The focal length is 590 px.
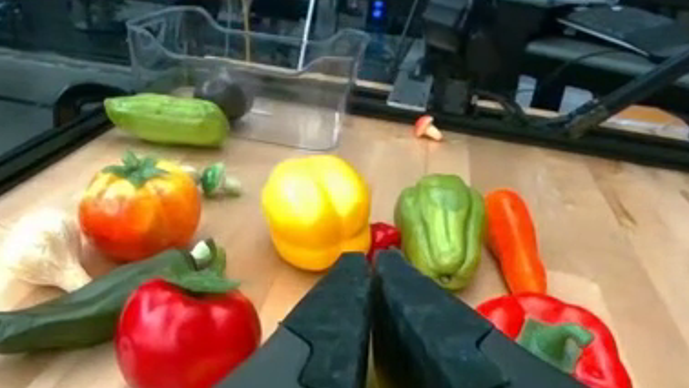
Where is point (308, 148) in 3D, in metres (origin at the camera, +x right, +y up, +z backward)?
(-0.040, 0.050, -0.643)

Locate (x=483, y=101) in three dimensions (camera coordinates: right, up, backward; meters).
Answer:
(0.191, 0.129, -0.822)

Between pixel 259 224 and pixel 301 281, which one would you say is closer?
pixel 301 281

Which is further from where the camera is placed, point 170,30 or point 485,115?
point 485,115

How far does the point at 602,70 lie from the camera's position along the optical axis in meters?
1.031

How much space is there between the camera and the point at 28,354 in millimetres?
321

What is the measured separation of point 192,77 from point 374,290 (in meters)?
0.578

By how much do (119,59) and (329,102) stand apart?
326.2cm

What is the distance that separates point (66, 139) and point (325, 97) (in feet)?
0.860

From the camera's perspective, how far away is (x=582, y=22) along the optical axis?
3.640 feet

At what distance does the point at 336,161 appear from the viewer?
442 millimetres

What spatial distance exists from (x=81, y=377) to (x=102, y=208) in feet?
0.384

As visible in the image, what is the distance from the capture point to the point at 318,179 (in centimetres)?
41.8

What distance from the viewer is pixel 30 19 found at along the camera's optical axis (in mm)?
3456

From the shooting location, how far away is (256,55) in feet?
2.260

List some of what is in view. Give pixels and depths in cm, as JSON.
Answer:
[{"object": "red pepper", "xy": [186, 334], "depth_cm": 28.0}]

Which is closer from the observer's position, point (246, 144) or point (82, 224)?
point (82, 224)

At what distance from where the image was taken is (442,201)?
1.484 ft
